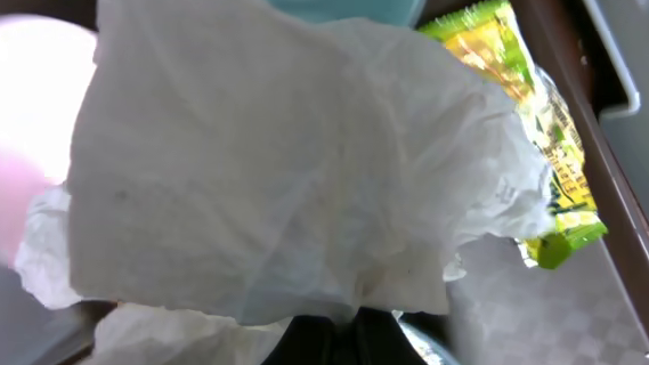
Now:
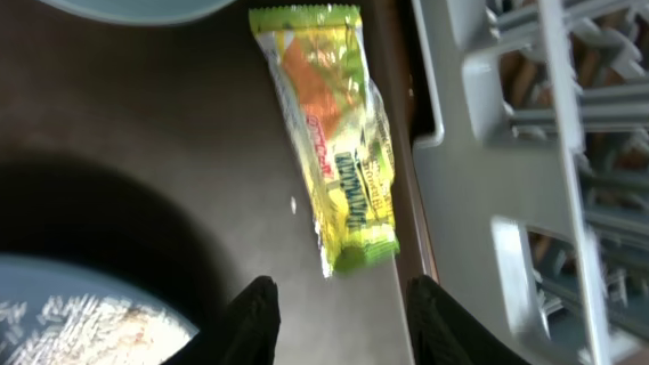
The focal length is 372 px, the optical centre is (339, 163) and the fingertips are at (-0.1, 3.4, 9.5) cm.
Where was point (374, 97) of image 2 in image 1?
[543, 81]
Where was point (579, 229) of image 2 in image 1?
out of view
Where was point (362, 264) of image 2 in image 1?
[568, 255]
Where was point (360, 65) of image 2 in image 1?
[520, 53]
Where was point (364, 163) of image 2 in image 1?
[546, 151]
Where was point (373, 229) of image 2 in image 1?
[572, 218]
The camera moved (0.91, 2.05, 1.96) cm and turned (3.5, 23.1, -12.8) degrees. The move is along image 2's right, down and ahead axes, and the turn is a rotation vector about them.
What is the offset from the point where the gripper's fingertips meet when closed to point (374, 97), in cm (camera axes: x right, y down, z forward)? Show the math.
Match in image 1: (543, 81)
Lens distortion: small
Without the rotation = (543, 81) rotated by (-3.5, -23.1, 12.8) degrees = (384, 139)
Parallax in y = 139 - 97 = 42 px
Pixels from centre = 139 - 163 = -24 px
Depth = (focal length * move down - pixels from centre * move ahead) / parallax = (372 * 2.05 - (-24) * 1.96) / 42 = (762.6 - (-47.04)) / 42 = 809.64 / 42 = 19.3 cm
Right of the camera = (x - centre x) * depth / focal length = (374 - 339) * 19.3 / 372 = 1.8 cm
Down from the camera = (y - centre y) * depth / focal length = (97 - 163) * 19.3 / 372 = -3.4 cm
From the fingertips = (right, down, depth) - fingertips = (1.8, -3.4, 19.3) - (-0.1, 3.4, 9.5) = (1.9, -6.8, 9.8) cm
Between the fingers? no
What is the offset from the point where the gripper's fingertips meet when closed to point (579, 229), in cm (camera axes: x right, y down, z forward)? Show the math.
Match in image 1: out of view, so can't triangulate
Depth by eye: about 12.4 cm
Right of the camera = (x - centre x) * depth / focal length = (579 - 339) * 12.4 / 372 = 8.0 cm
Down from the camera = (y - centre y) * depth / focal length = (229 - 163) * 12.4 / 372 = 2.2 cm
From the fingertips = (right, down, depth) - fingertips = (8.0, 2.2, 12.4) - (-0.1, 3.4, 9.5) = (8.1, -1.2, 2.9) cm
Between the fingers? no
